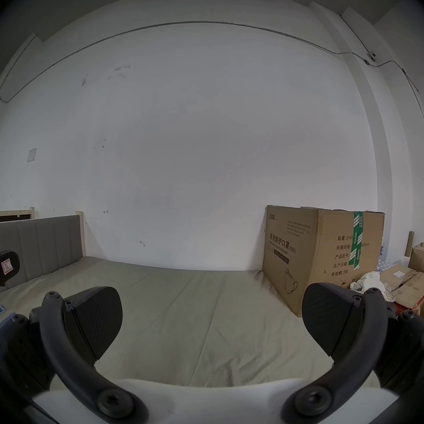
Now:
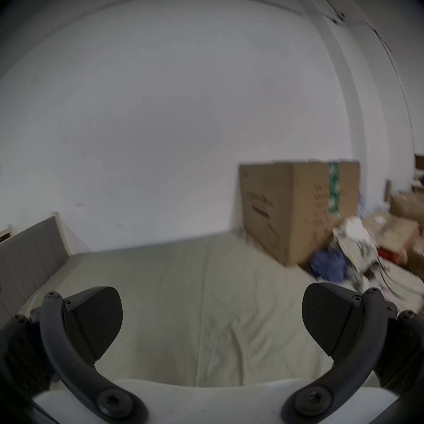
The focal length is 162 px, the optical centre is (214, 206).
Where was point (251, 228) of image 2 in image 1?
[269, 271]
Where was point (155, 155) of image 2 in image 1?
[187, 184]
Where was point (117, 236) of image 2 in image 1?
[134, 252]
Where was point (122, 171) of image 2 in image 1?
[153, 193]
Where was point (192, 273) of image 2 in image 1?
[202, 305]
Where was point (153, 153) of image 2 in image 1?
[186, 182]
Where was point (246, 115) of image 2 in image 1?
[279, 158]
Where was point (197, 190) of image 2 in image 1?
[222, 225]
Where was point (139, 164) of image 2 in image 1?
[170, 189]
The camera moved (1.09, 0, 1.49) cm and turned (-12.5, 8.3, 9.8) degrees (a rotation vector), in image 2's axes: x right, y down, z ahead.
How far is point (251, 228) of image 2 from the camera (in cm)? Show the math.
Same point in image 1: (269, 271)
Lens distortion: too large to triangulate
Depth ≈ 110.5 cm
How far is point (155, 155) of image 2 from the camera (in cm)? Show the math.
Same point in image 1: (187, 184)
Lens distortion: too large to triangulate
Depth ≈ 103.4 cm
